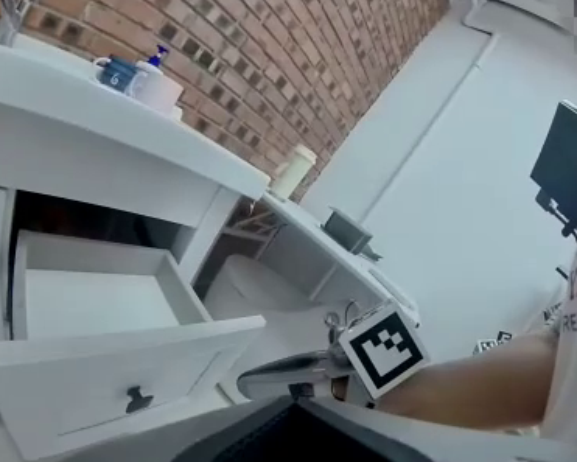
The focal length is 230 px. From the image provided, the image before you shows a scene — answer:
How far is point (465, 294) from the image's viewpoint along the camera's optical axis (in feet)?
3.200

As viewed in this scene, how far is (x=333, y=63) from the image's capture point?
1.156m

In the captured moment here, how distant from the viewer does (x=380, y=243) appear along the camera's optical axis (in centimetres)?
128.9

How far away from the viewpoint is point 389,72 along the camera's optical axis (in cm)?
148.2

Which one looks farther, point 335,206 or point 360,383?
point 335,206

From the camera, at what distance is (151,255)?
0.417m

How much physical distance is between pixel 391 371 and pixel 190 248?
0.418m

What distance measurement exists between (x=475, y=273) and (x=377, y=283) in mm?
803

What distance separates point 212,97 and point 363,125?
42.09 inches

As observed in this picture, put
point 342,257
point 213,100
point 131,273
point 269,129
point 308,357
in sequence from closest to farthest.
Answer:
point 308,357 < point 131,273 < point 342,257 < point 213,100 < point 269,129

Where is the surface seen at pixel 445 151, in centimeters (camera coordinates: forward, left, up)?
(122.2, -89.8, 49.4)

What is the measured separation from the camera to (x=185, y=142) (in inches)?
12.63

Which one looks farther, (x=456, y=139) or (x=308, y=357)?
(x=456, y=139)

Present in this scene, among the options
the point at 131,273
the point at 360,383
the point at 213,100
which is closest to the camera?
the point at 360,383

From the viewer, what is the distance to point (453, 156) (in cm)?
119.2

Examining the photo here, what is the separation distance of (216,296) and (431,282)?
105.5 centimetres

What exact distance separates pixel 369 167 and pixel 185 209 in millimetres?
1306

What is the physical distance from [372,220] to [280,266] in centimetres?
63.7

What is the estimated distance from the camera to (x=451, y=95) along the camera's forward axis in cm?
127.5

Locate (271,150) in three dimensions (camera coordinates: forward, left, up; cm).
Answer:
(125.0, 9.0, 43.2)

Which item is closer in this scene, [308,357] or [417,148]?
[308,357]

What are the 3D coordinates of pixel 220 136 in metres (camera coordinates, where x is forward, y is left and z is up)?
(1.009, 0.296, 0.423)

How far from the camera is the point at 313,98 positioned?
122.2cm
